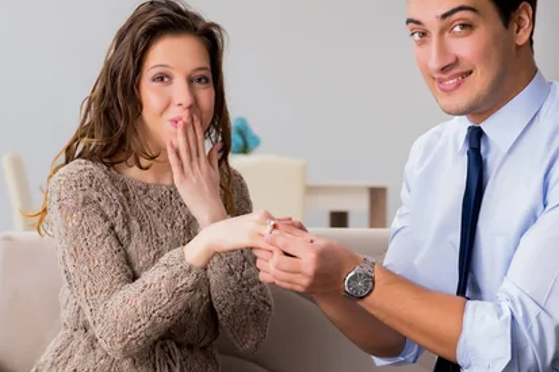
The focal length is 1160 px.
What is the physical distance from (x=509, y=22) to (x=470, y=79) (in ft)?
0.35

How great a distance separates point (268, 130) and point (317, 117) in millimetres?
335

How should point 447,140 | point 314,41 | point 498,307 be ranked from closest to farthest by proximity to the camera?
point 498,307, point 447,140, point 314,41

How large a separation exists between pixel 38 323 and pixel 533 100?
0.97 metres

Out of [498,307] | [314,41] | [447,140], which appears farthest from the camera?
[314,41]

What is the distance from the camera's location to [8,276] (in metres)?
2.12

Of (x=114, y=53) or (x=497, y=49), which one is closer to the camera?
(x=497, y=49)

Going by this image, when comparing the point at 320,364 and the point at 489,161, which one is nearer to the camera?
the point at 489,161

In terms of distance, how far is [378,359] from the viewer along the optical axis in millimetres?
1944

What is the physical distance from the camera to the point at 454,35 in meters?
1.76

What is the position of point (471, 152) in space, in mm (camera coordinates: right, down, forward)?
(301, -53, 1811)

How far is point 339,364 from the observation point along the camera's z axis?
219cm

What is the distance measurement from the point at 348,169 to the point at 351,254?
6.02 meters

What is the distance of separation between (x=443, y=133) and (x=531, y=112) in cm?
22

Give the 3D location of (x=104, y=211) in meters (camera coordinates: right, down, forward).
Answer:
(-0.30, 0.04, 1.99)

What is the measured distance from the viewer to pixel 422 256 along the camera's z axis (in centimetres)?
190

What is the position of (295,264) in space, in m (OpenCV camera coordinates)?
(0.02, 0.11, 1.69)

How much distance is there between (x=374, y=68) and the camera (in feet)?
25.1

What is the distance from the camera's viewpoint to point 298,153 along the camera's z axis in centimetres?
759

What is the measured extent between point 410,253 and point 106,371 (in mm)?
545

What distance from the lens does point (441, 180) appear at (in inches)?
75.6

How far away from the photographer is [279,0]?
754 centimetres

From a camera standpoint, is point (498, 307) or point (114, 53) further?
point (114, 53)
